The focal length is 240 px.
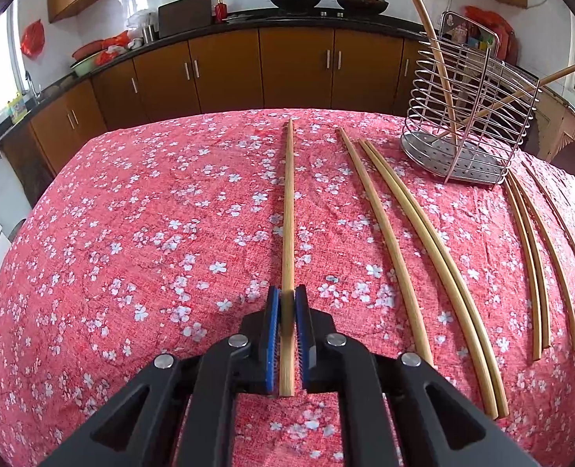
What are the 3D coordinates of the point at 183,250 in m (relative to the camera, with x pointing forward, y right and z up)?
(0.151, -0.070, -0.011)

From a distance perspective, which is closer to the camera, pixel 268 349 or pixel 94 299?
pixel 268 349

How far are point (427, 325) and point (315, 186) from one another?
13.0 centimetres

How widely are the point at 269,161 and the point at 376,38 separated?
4.020 ft

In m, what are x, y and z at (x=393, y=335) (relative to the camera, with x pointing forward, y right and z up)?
(0.113, 0.057, -0.055)

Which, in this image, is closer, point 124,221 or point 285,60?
point 124,221

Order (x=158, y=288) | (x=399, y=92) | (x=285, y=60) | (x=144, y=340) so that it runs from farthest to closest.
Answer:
(x=399, y=92)
(x=285, y=60)
(x=158, y=288)
(x=144, y=340)

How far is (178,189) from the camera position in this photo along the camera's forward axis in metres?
0.193

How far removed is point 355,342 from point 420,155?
0.205 meters

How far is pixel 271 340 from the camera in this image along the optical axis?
79 mm

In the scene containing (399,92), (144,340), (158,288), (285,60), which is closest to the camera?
(144,340)

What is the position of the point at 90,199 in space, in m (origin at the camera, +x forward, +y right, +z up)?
(0.193, -0.211, 0.036)

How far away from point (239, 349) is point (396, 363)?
52mm

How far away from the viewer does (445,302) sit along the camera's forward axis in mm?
121

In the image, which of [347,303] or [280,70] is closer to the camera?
[347,303]

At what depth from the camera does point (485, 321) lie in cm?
10.9

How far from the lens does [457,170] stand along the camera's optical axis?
0.639 ft

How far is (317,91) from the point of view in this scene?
1.144 meters

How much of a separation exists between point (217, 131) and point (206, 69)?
45.03 inches

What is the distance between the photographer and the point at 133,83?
1.018 metres

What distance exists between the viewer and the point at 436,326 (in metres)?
0.113

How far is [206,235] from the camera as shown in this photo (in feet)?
0.522

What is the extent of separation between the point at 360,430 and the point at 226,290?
0.107m
